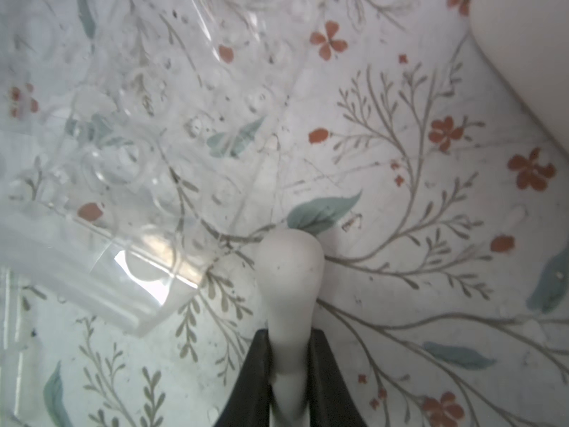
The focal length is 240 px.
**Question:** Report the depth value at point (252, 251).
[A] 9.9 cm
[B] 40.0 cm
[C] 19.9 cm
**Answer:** [A] 9.9 cm

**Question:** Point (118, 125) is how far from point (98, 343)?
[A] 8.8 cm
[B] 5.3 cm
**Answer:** [A] 8.8 cm

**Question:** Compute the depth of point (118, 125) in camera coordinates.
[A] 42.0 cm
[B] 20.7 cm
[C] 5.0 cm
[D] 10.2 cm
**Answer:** [D] 10.2 cm

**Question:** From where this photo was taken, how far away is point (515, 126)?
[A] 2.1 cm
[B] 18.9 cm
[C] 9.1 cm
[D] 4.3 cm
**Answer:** [C] 9.1 cm

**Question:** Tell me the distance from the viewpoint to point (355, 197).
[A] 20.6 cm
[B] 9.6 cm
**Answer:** [B] 9.6 cm

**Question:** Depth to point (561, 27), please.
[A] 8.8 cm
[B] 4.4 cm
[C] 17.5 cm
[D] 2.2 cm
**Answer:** [A] 8.8 cm

